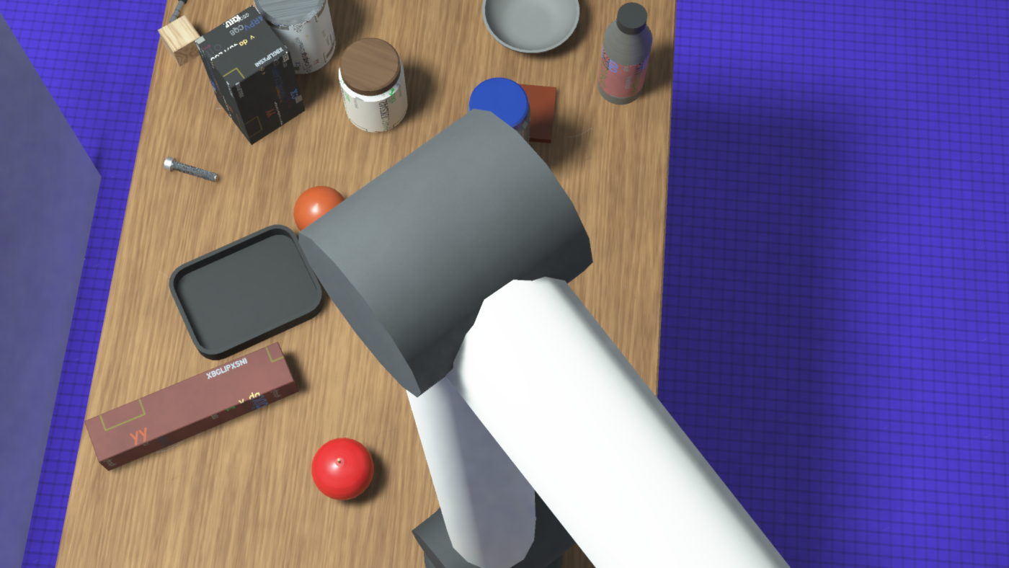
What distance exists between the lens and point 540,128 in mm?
1512

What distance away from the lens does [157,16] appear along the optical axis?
233.5 cm

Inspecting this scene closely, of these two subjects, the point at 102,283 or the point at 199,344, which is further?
the point at 102,283

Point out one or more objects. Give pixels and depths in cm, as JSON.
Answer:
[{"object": "bottle", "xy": [625, 55], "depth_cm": 143.7}, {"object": "box", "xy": [190, 406], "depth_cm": 136.9}]

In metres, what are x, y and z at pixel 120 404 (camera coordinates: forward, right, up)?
(1.409, -0.384, -0.121)

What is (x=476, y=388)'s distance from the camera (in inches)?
26.82

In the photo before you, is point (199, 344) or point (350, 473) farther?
point (199, 344)

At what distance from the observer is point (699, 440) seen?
6.855ft

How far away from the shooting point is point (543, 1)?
1571 mm

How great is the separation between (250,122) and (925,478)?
116.2 centimetres

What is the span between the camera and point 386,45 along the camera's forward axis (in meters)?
1.447

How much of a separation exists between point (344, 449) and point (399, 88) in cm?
38.0

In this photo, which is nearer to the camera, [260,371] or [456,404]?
[456,404]

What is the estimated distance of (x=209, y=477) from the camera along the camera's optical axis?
138.4cm

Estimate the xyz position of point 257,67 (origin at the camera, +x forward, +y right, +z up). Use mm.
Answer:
(1399, -245, 215)

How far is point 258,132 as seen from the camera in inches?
59.00

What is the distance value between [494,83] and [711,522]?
77.8cm

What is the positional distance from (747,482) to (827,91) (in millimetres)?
669
